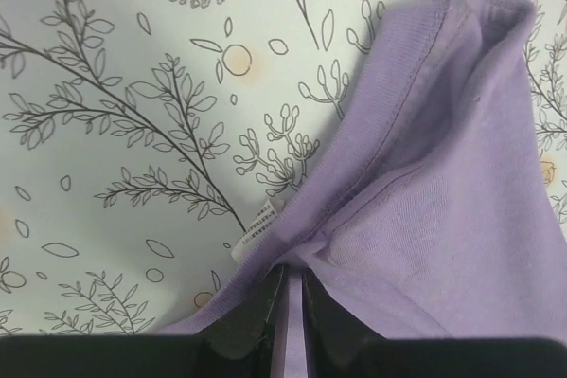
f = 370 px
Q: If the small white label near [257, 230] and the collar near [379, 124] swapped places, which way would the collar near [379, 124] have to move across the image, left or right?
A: left
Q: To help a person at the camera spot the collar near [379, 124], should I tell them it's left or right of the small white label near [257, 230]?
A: right
